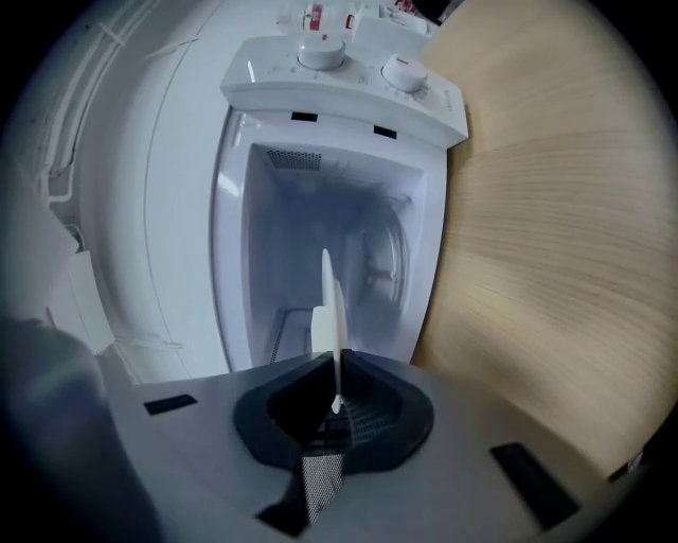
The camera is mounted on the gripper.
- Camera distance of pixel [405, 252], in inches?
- 7.4 inches
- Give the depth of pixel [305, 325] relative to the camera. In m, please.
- 0.374 meters
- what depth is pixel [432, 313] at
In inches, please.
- 7.6 inches
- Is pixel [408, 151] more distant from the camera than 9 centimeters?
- yep
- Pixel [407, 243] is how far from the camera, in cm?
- 18.7 centimeters
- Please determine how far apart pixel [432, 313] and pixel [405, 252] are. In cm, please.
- 9.0 centimeters
